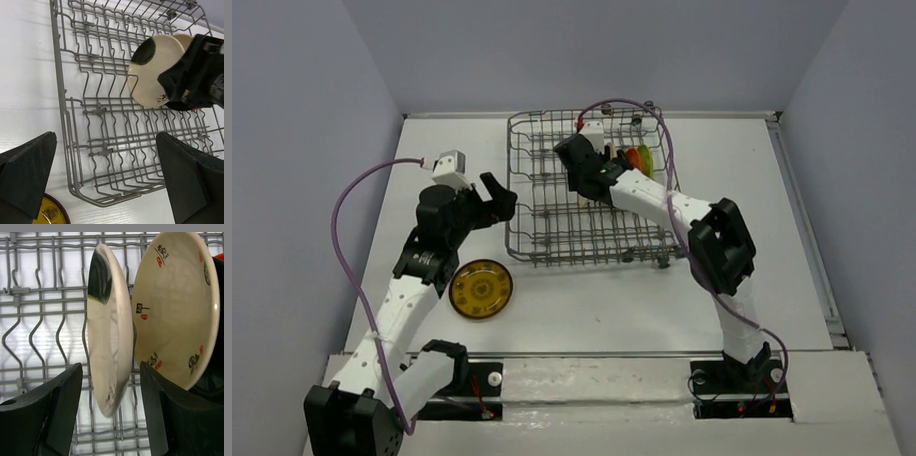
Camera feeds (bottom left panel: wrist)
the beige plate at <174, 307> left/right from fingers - Right: 6cm.
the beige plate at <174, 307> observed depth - 17cm.
